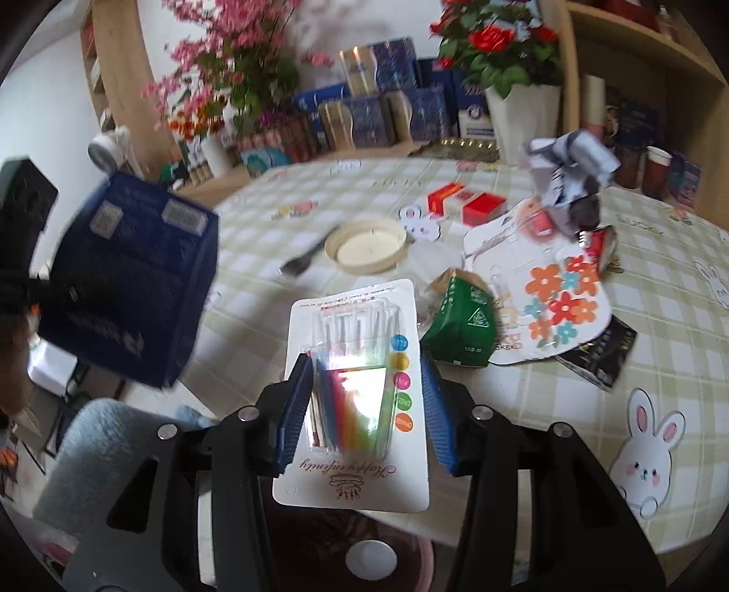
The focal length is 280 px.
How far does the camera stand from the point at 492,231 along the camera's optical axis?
263 millimetres

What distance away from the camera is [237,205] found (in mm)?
567

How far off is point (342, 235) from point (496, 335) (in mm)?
221

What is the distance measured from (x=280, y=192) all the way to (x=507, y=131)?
1.616ft

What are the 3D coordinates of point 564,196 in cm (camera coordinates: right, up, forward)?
(15.7, 7.5, 17.1)

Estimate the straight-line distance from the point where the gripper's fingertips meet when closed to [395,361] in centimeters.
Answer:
1.9

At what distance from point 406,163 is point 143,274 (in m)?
0.502

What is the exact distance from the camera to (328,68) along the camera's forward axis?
31.63 inches

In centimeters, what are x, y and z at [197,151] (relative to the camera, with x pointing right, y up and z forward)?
(-97.9, 82.1, 128.4)

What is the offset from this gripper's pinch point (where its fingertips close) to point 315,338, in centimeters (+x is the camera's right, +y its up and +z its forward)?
(-2.6, 1.3, 0.7)

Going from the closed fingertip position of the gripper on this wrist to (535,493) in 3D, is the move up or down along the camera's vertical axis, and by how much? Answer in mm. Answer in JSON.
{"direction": "down", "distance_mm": 17}

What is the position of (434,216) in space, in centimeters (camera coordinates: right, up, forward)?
(9.0, 9.7, 34.6)

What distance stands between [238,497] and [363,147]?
2.890 feet

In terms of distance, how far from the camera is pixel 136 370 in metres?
0.134

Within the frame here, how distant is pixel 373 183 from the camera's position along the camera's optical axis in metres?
0.470

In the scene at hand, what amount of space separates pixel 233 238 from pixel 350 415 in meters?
0.411

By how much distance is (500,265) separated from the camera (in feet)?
0.753

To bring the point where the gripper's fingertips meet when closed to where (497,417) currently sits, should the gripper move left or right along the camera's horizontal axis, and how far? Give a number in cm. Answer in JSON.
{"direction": "right", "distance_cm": 3.8}

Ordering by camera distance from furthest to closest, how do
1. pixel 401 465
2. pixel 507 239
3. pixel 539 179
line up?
pixel 507 239, pixel 539 179, pixel 401 465

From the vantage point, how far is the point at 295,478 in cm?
10.5

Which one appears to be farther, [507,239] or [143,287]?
[507,239]

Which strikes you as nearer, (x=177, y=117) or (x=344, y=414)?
(x=344, y=414)

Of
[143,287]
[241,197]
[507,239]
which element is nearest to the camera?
[143,287]

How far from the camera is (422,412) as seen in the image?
0.105 m

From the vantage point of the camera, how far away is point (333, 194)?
18.49 inches

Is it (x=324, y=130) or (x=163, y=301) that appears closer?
(x=163, y=301)

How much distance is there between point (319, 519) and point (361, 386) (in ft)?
1.482
